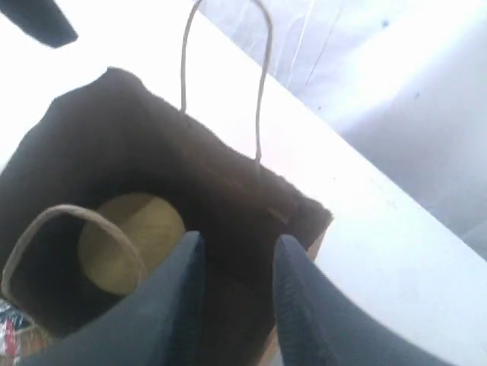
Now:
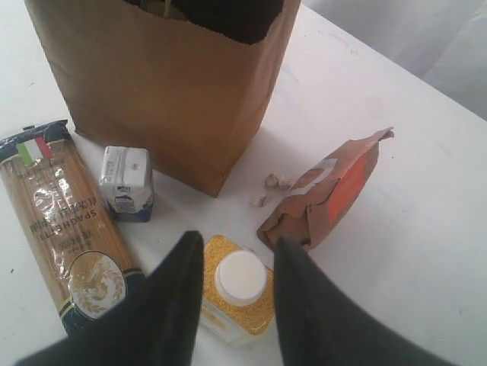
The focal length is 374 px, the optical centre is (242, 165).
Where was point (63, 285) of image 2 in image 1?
out of view
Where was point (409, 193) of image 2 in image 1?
out of view
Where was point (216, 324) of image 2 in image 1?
out of view
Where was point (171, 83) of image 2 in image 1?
out of view
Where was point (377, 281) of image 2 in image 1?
out of view
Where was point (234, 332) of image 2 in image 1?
out of view
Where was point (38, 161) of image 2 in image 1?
out of view
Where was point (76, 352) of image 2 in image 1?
on the gripper
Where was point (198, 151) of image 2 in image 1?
out of view
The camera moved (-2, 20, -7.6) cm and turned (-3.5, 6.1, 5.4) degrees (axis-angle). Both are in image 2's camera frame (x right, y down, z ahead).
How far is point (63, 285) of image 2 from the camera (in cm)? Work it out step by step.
Same point in image 1: out of view, so can't triangulate
Depth ≈ 36.7 cm
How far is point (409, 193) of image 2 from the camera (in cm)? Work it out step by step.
Same point in image 1: out of view, so can't triangulate
Depth ≈ 53.5 cm
